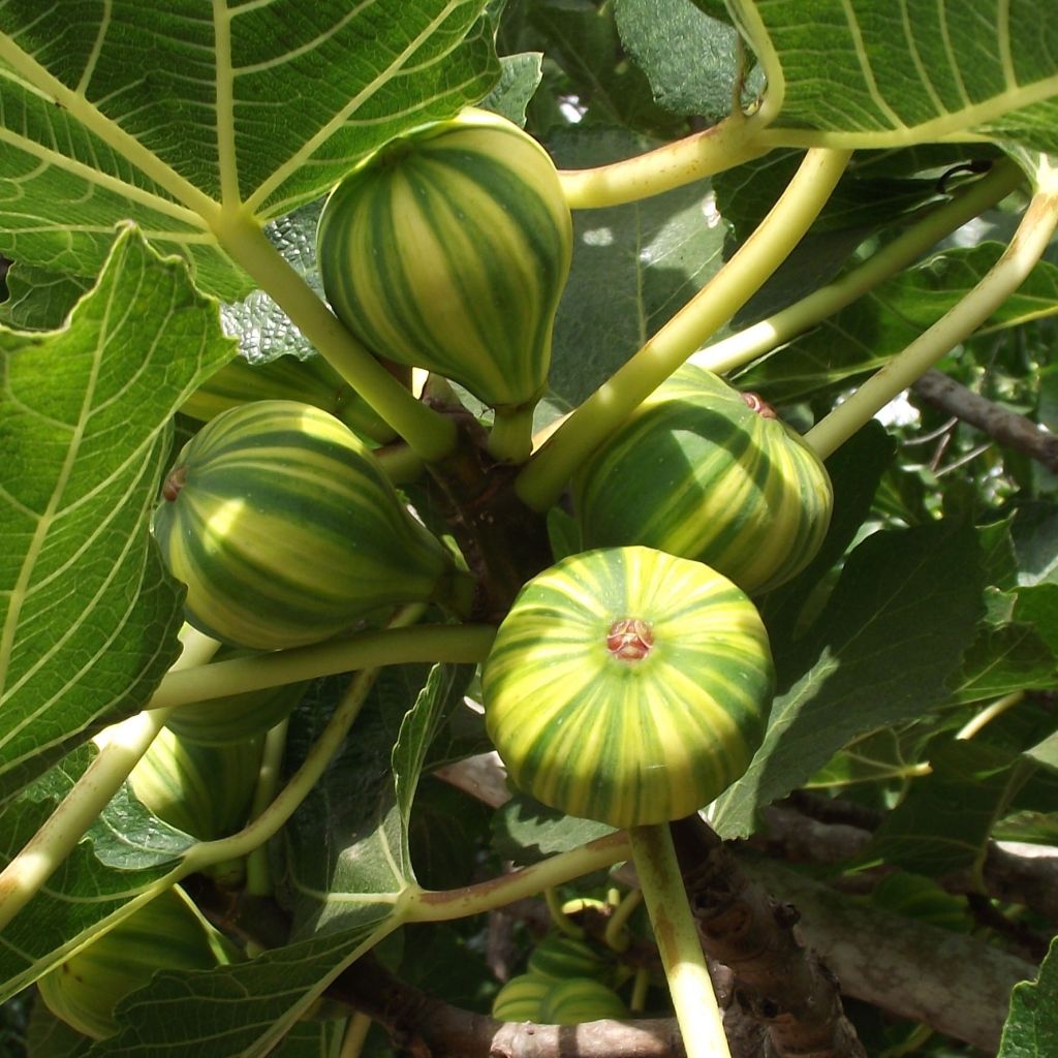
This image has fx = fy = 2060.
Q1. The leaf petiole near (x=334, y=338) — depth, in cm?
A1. The camera is 33.7 cm from the leaf petiole near (x=334, y=338).

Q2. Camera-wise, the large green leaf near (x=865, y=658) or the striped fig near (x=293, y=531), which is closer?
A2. The striped fig, by the look of it.

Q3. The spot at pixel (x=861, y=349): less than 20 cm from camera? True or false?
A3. False

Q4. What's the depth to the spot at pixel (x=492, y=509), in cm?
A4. I'd say 35.9 cm.

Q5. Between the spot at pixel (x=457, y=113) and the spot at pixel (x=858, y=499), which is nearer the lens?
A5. Looks like the spot at pixel (x=457, y=113).

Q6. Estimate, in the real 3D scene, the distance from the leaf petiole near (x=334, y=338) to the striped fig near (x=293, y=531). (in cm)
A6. The distance is about 3.2 cm.

